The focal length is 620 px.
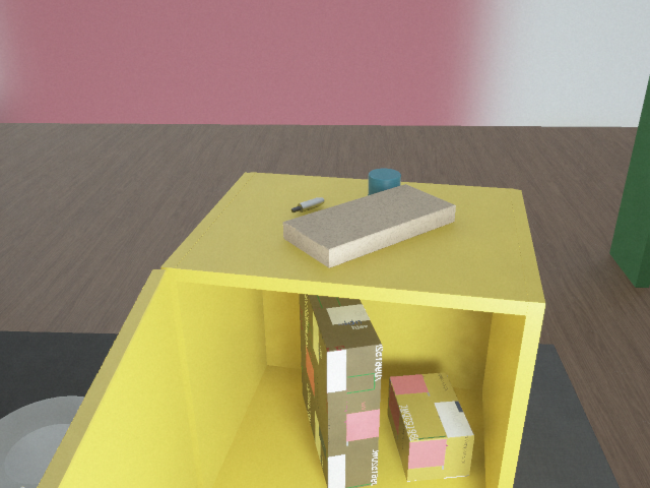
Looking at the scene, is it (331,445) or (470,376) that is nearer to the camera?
(331,445)

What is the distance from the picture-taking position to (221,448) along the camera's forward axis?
2.512 ft

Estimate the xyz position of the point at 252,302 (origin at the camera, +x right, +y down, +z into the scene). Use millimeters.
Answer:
(-99, 79, 843)

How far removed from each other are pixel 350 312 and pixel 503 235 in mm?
188

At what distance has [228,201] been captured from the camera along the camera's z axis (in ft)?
2.37

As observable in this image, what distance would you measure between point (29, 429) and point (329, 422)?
1.435 ft

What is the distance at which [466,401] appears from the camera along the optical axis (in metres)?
0.87

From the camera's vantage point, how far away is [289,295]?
88.2cm

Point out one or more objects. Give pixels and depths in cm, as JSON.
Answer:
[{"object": "cylinder", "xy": [383, 180], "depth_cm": 70.4}, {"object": "box", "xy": [429, 427], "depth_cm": 73.5}]

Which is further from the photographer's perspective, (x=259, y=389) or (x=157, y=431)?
(x=259, y=389)

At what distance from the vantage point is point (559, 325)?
2.49 m

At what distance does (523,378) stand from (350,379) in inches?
7.22

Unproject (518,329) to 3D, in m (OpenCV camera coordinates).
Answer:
(0.178, 0.079, 0.573)

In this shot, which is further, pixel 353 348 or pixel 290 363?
pixel 290 363

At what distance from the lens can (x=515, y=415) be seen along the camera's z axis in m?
0.58

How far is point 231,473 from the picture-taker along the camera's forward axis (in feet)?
2.49

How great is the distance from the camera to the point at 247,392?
2.804 feet

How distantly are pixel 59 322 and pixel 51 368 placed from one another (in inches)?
67.25
